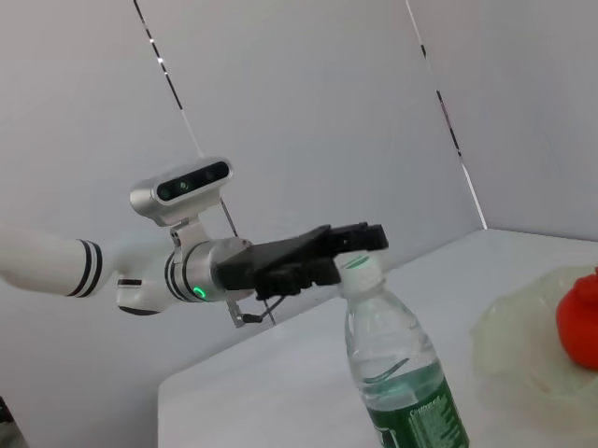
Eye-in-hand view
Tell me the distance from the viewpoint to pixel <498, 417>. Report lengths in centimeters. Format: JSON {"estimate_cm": 46}
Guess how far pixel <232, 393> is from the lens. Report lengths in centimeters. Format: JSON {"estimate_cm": 72}
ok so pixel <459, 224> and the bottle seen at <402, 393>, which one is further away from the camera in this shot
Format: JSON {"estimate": "pixel <459, 224>"}
